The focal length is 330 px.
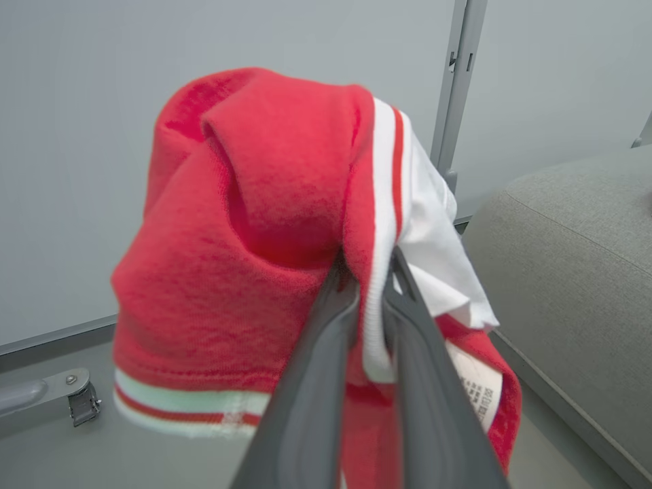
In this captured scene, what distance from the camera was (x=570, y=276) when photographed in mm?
406

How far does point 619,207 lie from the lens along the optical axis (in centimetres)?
41.3

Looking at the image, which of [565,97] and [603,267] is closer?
[603,267]

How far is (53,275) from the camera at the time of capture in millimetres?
551

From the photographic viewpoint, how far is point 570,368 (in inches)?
16.74

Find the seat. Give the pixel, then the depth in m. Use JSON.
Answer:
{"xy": [604, 271], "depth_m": 0.376}

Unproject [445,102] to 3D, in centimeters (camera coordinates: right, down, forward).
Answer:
(25.9, -30.7, 68.2)

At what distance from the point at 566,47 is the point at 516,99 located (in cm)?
17.9

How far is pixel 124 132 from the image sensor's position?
0.484 metres

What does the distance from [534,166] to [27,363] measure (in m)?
1.292

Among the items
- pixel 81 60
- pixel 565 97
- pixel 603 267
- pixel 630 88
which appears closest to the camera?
pixel 603 267

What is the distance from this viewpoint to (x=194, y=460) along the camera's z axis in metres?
0.509

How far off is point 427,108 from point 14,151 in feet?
2.212

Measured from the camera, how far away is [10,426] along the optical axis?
549mm

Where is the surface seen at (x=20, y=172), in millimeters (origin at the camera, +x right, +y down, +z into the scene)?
(-405, -95, 459)

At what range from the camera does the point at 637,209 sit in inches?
15.91

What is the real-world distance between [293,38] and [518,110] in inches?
23.55

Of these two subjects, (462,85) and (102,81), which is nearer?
(102,81)
